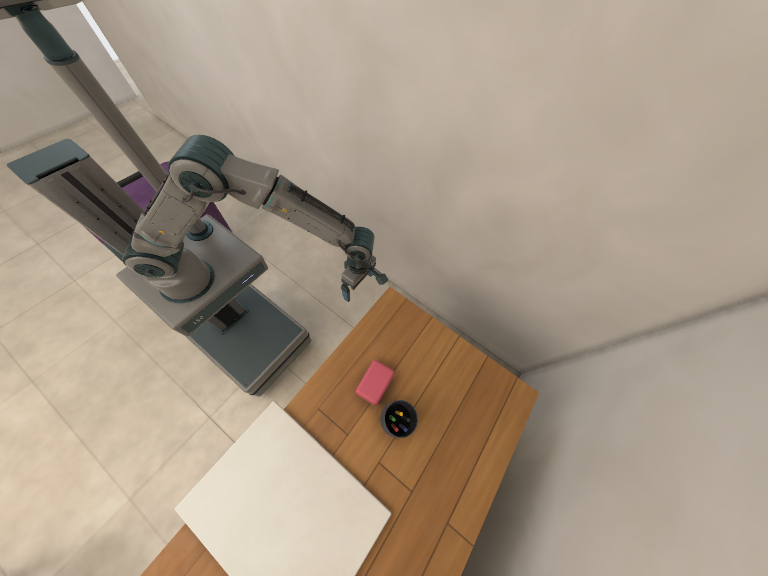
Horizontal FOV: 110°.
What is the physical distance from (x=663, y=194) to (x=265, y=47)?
1.558 metres

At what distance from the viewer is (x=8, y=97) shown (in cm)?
209.1

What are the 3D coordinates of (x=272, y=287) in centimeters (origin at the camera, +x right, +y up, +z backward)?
(-78.3, 0.4, -190.3)

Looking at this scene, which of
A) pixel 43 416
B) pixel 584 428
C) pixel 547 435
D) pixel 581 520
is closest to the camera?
pixel 581 520

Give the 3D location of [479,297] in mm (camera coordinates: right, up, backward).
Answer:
(528, -52, -1497)

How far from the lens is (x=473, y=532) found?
2.651 feet

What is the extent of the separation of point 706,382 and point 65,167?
1.760 m

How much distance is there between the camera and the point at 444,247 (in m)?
1.384

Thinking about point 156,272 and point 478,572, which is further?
point 478,572

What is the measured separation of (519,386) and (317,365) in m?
1.151

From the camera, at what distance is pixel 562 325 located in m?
1.261

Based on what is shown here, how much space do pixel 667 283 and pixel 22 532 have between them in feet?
9.229

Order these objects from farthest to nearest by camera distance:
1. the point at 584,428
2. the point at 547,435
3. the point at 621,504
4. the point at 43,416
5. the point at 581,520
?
the point at 43,416 > the point at 547,435 > the point at 584,428 > the point at 581,520 > the point at 621,504

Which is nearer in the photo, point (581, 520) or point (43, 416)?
point (581, 520)

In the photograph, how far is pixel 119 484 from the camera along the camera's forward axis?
53.02 inches

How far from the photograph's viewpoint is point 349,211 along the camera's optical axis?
1.692 meters

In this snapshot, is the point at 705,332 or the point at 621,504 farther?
the point at 705,332

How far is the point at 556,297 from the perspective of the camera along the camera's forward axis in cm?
116.7

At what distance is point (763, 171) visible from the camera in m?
0.581

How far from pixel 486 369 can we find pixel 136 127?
11.574 ft

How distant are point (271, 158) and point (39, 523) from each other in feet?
7.249

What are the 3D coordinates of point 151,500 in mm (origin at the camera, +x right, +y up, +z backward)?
(-1142, -1043, -1331)

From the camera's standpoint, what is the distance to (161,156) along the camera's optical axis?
2.361 meters
